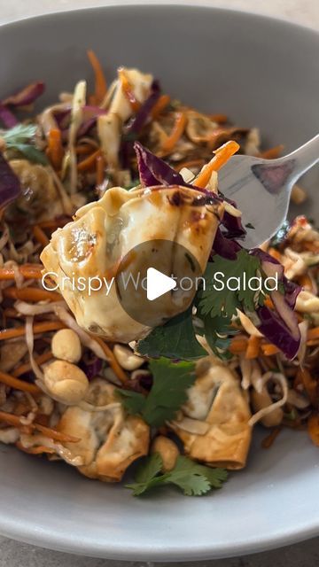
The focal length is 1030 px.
<question>Depth reading at the cilantro leaf at 177,477?</question>
<answer>354 mm</answer>
<question>Ranking the shredded carrot at 97,78 and the fried wonton wrapper at 113,244 by distance from the camera, which comes out farther?</question>
<answer>the shredded carrot</answer>
<question>How much further from the camera does the point at 239,74 appear to be than the cilantro sprig at 209,312?</question>
<answer>149 mm</answer>
<question>How far from the camera would you say the point at 190,368 is?</question>
<answer>370 mm</answer>
<question>Where along the depth axis is the point at 9,364, counting from the camera?</question>
<answer>372 mm</answer>
<question>Under 200 mm from the camera, the point at 165,376? Yes or no?</question>
<answer>no</answer>
<question>Estimate how far the shredded carrot at 97,78 lies from the cilantro leaf at 177,477 in the physical scene.</question>
<answer>186 mm</answer>
